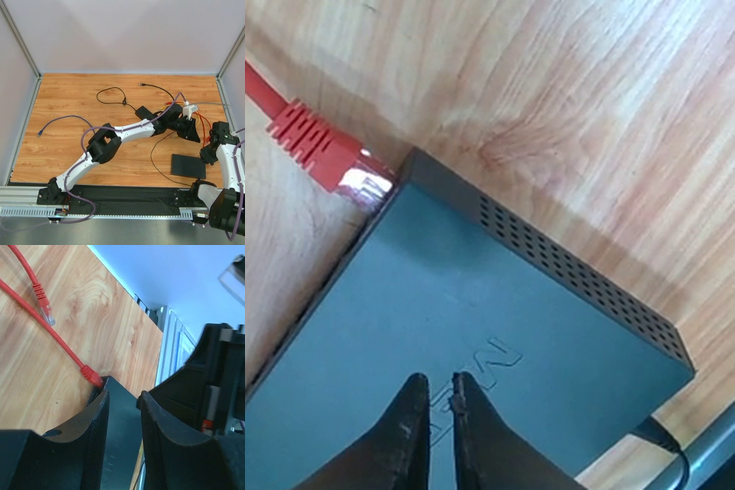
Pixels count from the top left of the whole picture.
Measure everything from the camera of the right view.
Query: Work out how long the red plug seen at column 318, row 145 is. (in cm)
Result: About 3.2 cm.
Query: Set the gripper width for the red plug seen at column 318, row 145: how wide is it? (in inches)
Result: It measures about 0.5 in.
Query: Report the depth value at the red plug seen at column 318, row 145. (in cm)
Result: Its depth is about 16.5 cm.
